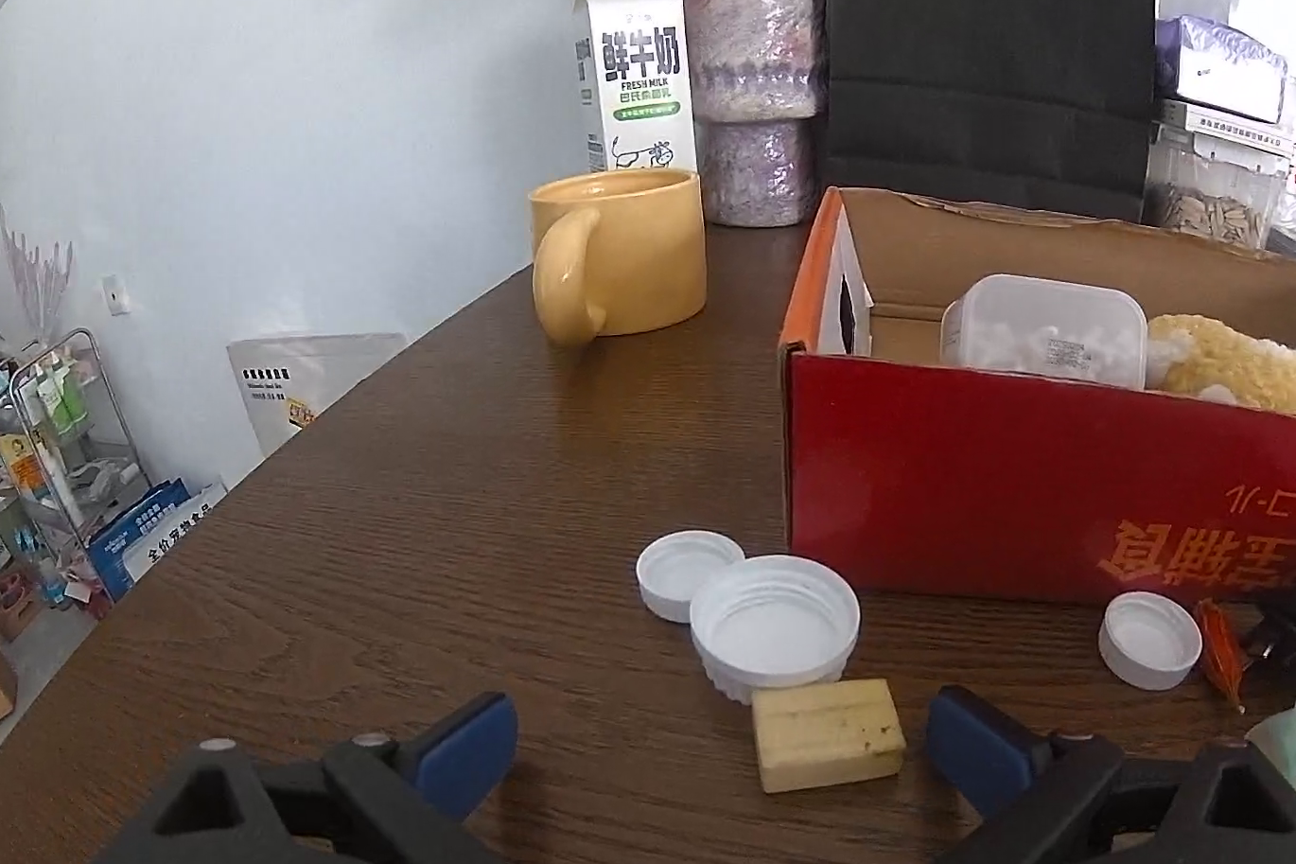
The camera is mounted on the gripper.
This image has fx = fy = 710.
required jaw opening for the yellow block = 31 mm
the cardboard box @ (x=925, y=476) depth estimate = 164 mm
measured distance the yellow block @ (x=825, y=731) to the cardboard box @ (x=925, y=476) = 65 mm
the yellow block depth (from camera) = 144 mm
